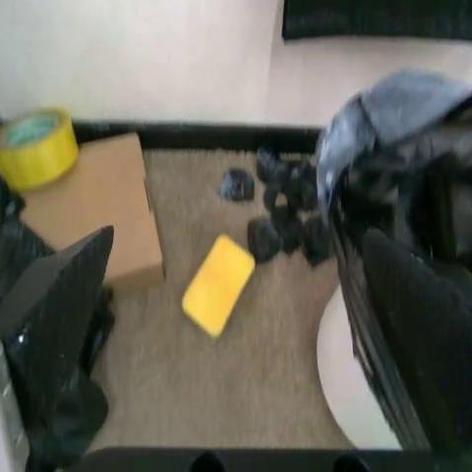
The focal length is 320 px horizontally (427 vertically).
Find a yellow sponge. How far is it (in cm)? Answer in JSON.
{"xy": [214, 290], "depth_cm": 49.3}
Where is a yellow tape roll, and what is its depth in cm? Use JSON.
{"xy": [32, 149], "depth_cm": 46.1}
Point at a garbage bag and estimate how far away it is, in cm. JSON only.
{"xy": [424, 157], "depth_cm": 25.8}
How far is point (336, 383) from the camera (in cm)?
42.1
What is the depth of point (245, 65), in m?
0.48
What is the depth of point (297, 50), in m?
0.47
